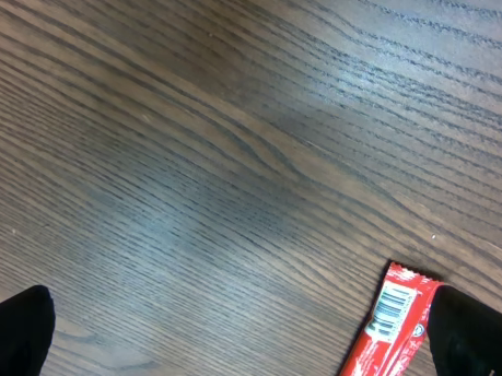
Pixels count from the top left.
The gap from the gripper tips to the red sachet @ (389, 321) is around 13.4 centimetres.
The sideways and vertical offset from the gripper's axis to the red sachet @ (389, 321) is 8.4 centimetres right and 8.0 centimetres down.
